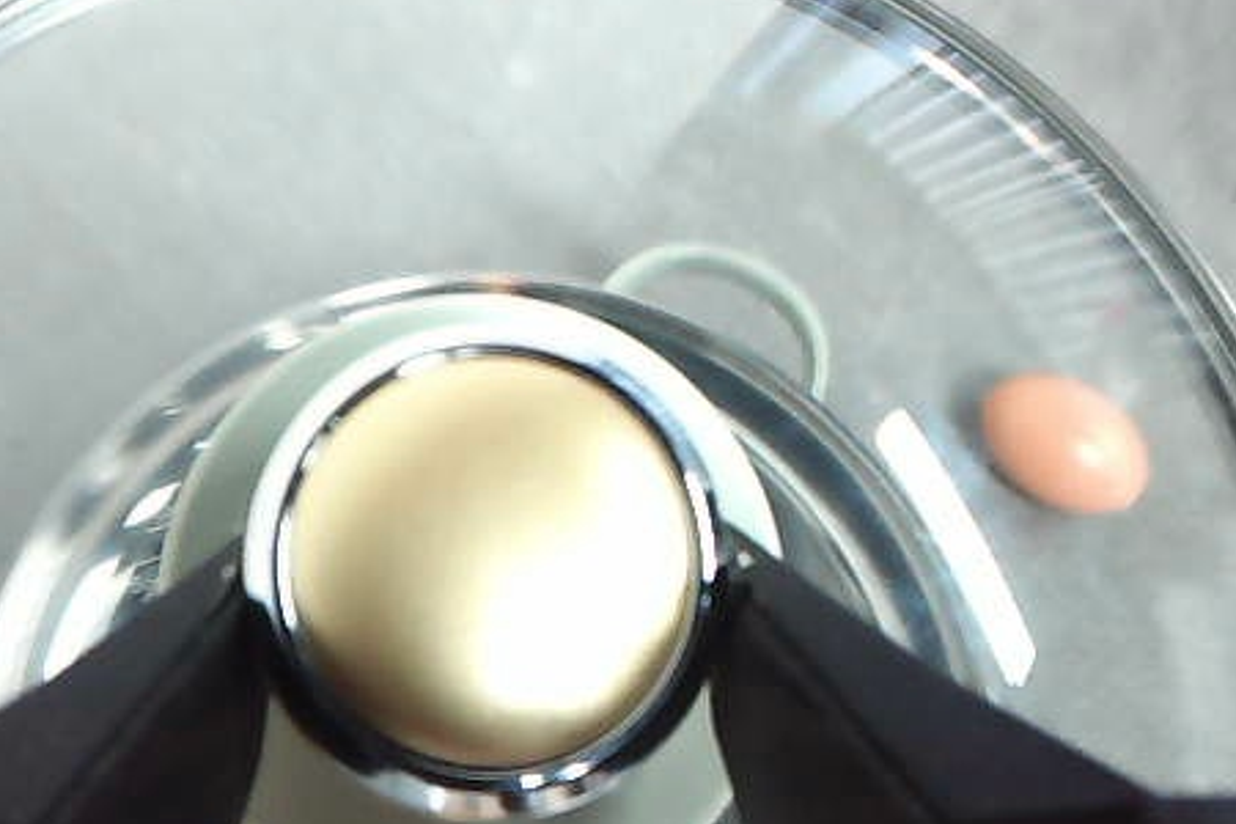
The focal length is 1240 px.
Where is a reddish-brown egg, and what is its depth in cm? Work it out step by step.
Pixel: (1061, 438)
Endpoints: (1038, 497), (1092, 389)
Size in pixels = sqrt((1092 - 1038)**2 + (497 - 389)**2) = 121 px
Physical size ~ 4.4 cm
Distance = focal length * physical size / size in pixels = 1240 * 4.4 / 121 = 45.1 cm
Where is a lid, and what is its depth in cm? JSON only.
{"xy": [276, 94], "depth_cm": 59.3}
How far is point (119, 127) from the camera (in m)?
0.585
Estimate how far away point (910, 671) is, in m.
0.097
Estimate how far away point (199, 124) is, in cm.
58.1
